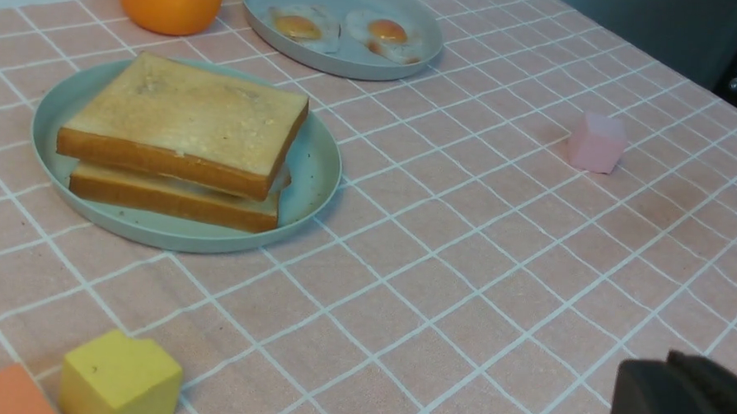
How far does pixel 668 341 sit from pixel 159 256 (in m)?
0.32

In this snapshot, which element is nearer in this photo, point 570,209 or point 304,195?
point 304,195

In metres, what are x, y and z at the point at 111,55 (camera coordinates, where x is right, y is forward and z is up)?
(-0.189, 0.556, 0.112)

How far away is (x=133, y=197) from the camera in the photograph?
426 mm

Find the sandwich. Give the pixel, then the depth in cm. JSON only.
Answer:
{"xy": [180, 133], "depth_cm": 42.8}

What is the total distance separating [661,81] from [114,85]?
0.58 meters

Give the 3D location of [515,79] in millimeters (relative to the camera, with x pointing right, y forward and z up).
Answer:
(139, 706, 121)

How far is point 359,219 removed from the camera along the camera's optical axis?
1.587 feet

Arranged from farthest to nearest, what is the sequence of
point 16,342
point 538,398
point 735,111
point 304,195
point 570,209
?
point 735,111, point 570,209, point 304,195, point 538,398, point 16,342

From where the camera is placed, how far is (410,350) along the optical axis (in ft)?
1.34

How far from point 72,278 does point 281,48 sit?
0.29m

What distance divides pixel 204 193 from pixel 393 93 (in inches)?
9.51

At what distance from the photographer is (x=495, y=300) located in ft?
1.50

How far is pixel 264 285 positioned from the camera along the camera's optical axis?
41.6 cm

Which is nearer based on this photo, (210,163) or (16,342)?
(16,342)

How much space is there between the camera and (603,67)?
2.569 feet

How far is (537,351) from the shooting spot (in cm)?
43.4

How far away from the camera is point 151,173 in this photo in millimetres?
416
